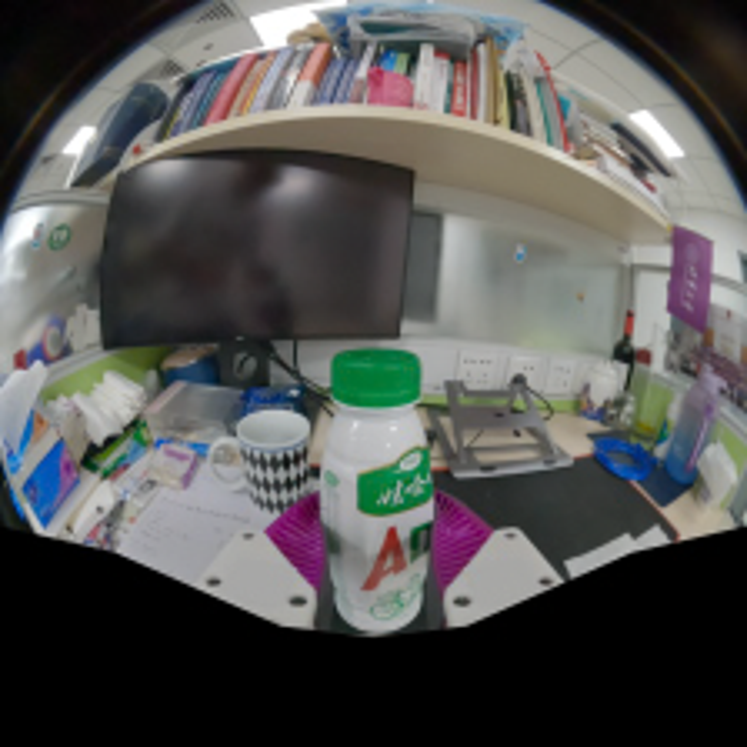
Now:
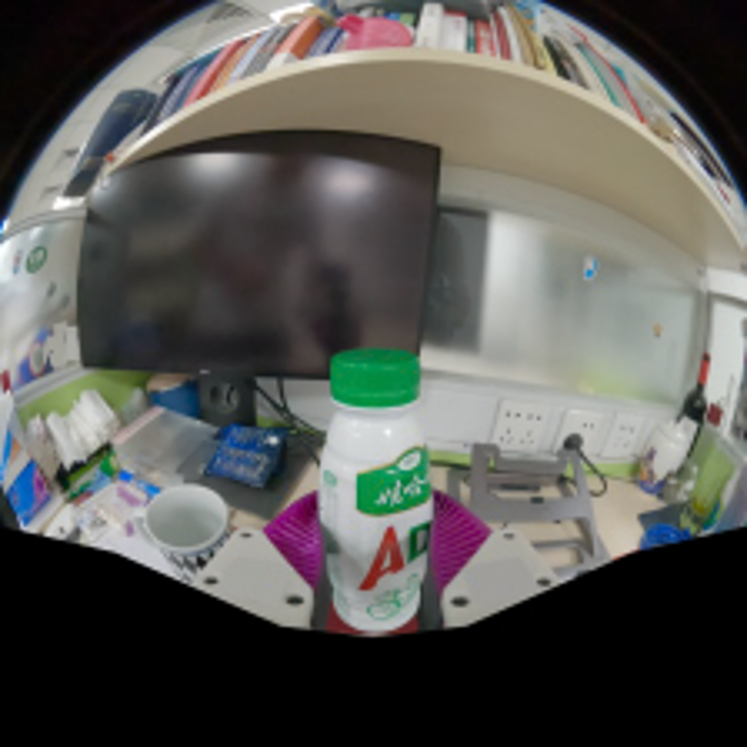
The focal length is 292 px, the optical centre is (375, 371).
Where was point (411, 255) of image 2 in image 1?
[392, 248]
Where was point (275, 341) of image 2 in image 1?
[296, 313]
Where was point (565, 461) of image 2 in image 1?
[515, 391]
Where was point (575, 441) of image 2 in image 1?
[521, 378]
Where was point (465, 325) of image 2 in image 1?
[427, 297]
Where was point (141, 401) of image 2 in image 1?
[157, 382]
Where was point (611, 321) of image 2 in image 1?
[539, 289]
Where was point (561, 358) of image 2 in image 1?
[501, 318]
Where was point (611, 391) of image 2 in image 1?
[545, 342]
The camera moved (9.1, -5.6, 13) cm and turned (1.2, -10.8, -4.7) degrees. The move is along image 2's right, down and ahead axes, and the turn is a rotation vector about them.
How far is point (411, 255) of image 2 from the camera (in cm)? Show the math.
Same point in image 1: (392, 248)
Lens distortion: too large to triangulate
Depth ≈ 33.5 cm
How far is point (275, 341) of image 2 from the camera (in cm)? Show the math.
Same point in image 1: (296, 313)
Lens distortion: small
Corrected for the turn = (296, 313) rotated by (-1.2, 10.8, 4.7) degrees = (358, 317)
Parallax in x = 358 − 275 = 83 px
Pixels from centre = 358 − 375 = -17 px
Depth = (focal length × move right − pixels from centre × move ahead) ÷ parallax = (292 × 9.1 − (-17) × 13) ÷ 83 = (2657.2 − (-221)) ÷ 83 = 2878.2 ÷ 83 = 34.7 cm
